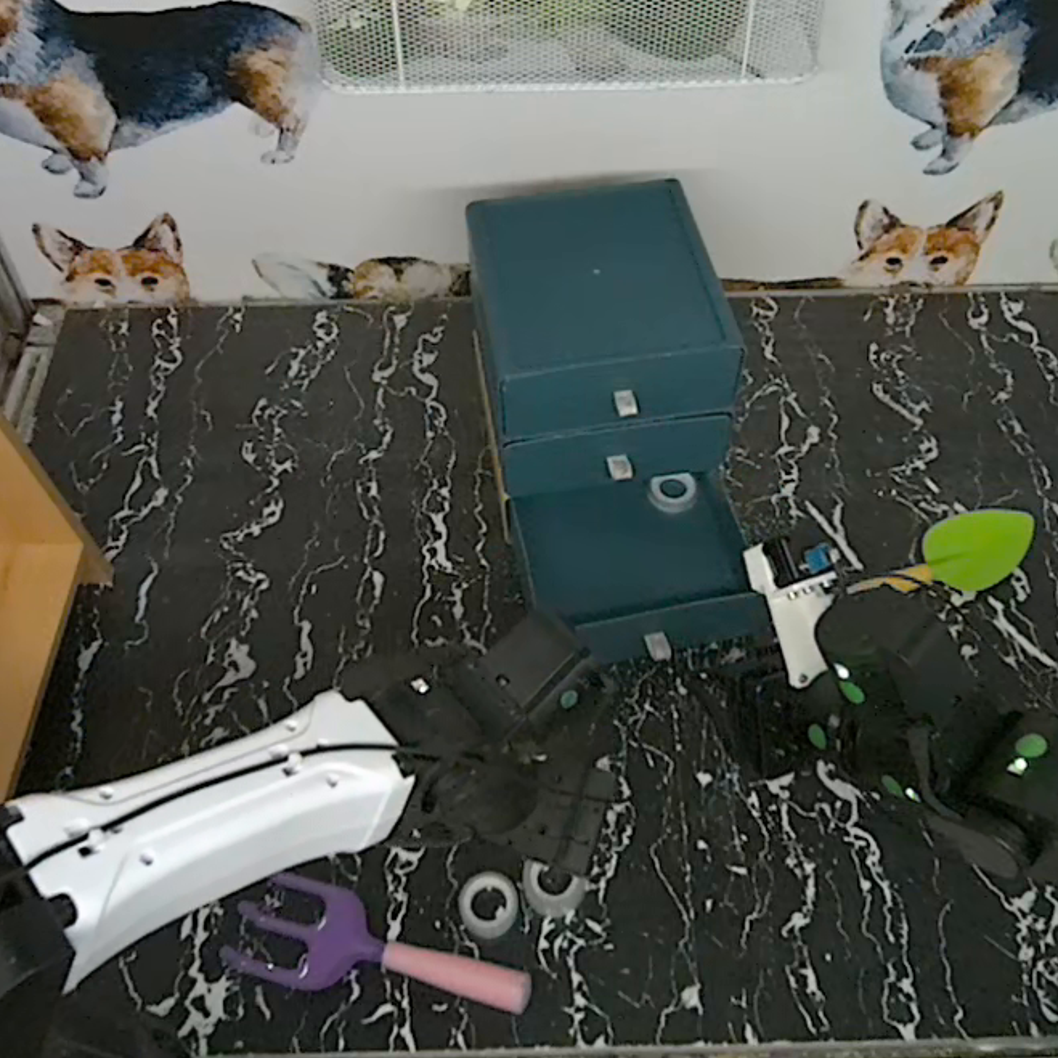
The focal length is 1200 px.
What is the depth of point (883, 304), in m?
1.247
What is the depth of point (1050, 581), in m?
1.027
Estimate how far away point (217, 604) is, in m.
1.022
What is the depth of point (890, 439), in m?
1.134
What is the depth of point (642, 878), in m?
0.868
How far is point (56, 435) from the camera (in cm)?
113.3
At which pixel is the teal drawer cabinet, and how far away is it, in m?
(609, 345), 0.893 m
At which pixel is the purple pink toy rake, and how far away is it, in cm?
(345, 941), 84.1 cm
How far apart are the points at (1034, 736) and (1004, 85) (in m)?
0.690
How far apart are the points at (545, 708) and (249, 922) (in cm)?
33.8
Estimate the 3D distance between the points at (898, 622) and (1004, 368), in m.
0.622
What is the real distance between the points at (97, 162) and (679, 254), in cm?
56.8
